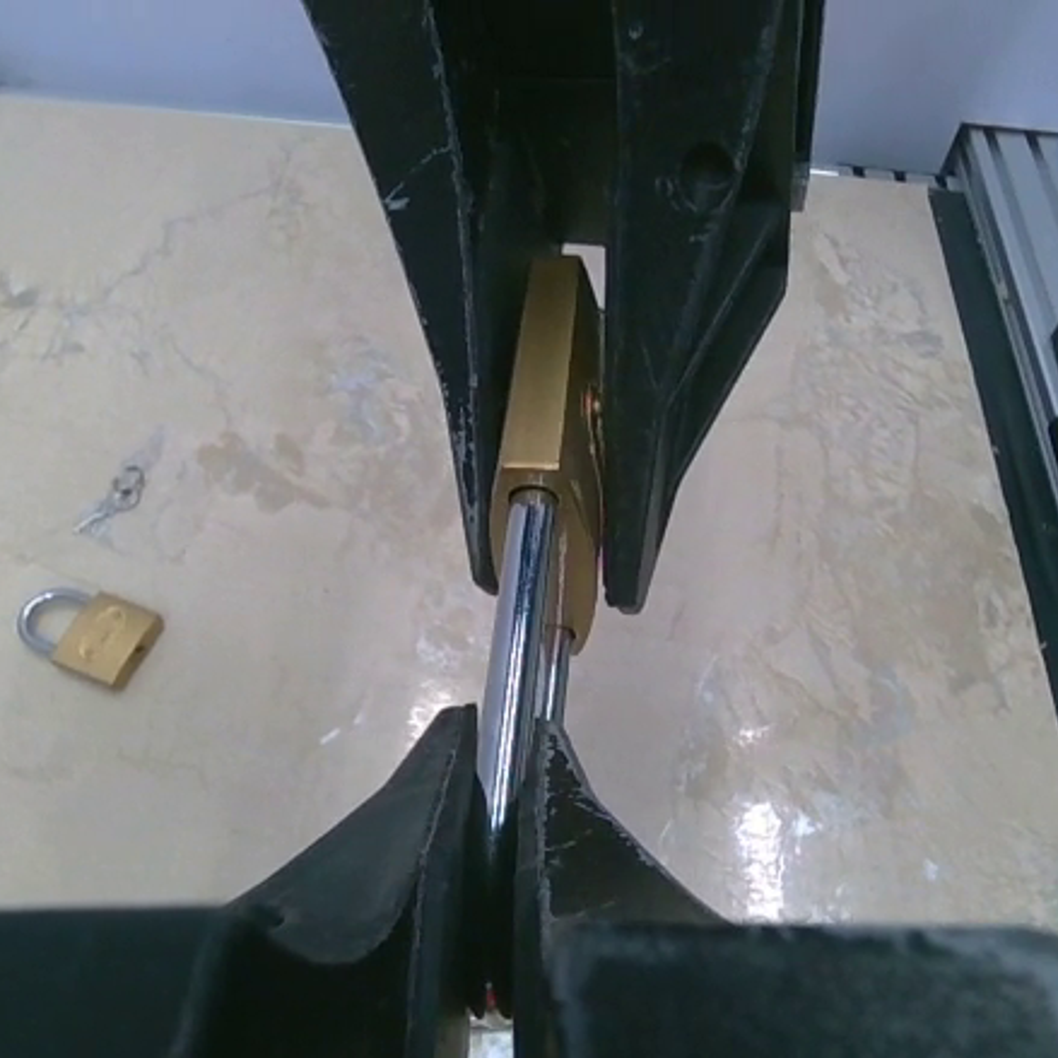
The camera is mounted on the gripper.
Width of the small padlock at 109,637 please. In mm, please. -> About 36 millimeters, judging by the image.
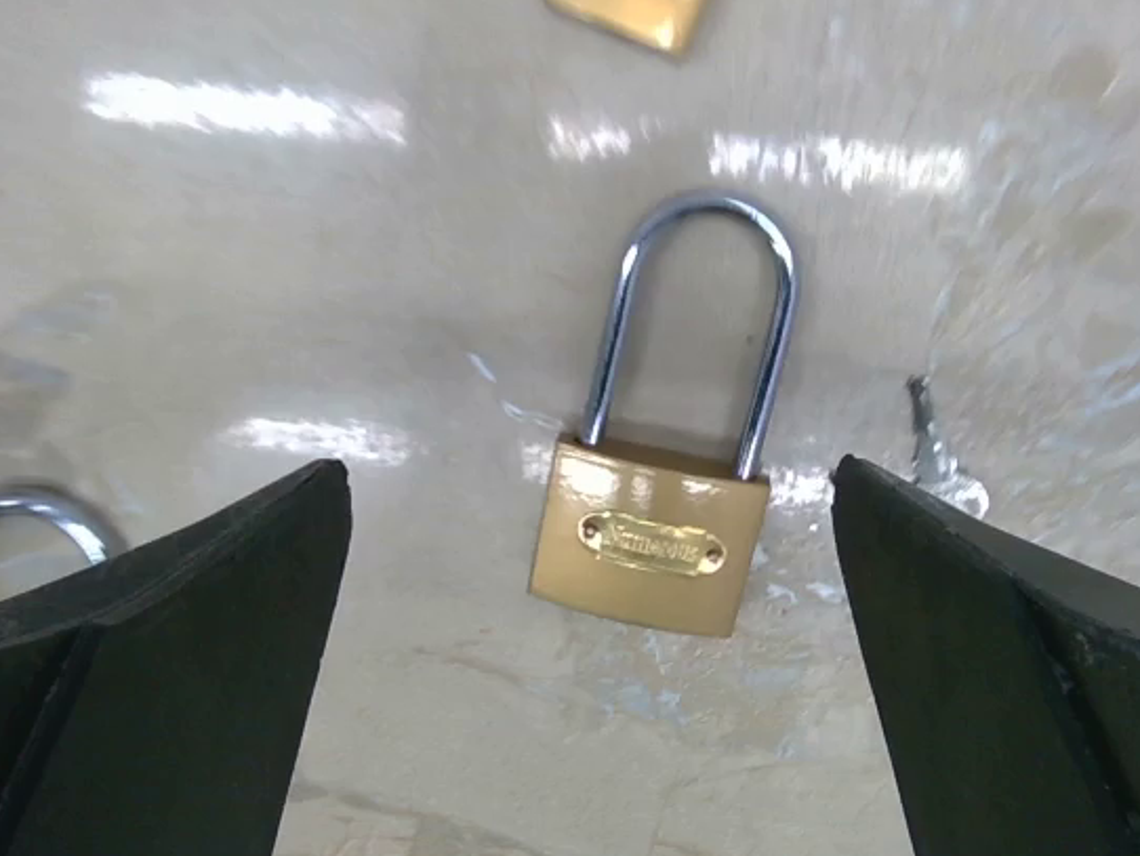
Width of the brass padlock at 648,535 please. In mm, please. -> About 47 millimeters, judging by the image.
